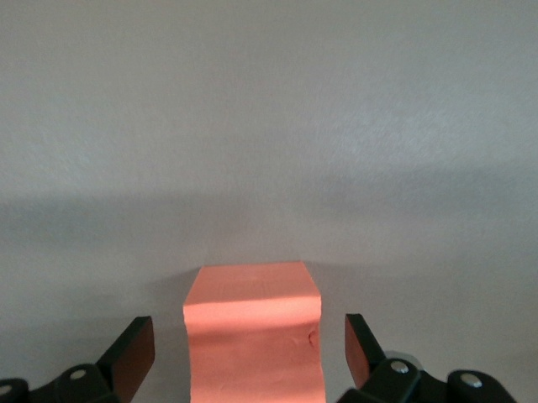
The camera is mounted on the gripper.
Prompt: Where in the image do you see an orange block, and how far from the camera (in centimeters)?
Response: 252,332, 14.2 centimeters

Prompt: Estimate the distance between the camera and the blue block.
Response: I don't see any blue block in this image.

